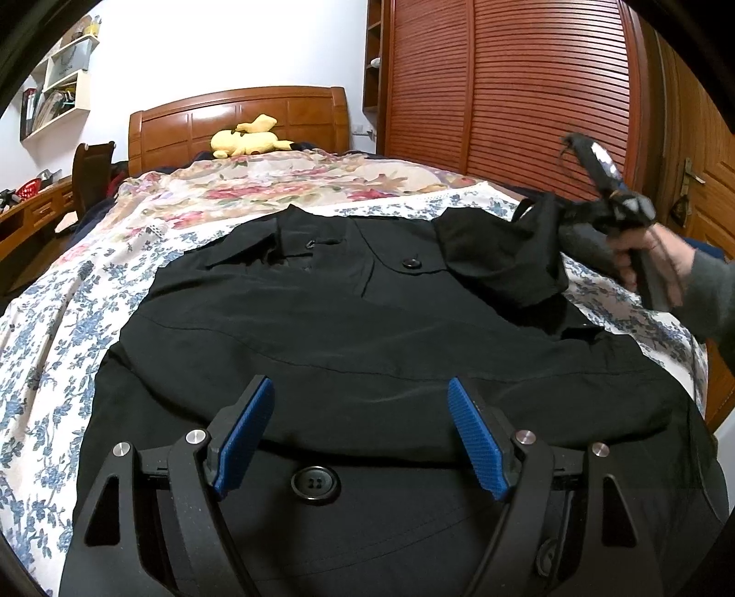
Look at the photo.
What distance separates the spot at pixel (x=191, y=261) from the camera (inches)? ~11.9in.
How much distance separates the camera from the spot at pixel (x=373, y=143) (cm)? ~167.2cm.
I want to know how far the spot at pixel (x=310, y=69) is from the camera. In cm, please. ~126.5cm.
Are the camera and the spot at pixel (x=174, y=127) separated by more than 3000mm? No.
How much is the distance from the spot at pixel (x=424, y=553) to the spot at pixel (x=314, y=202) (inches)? ~24.8in.
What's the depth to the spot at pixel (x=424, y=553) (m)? ~0.095m.
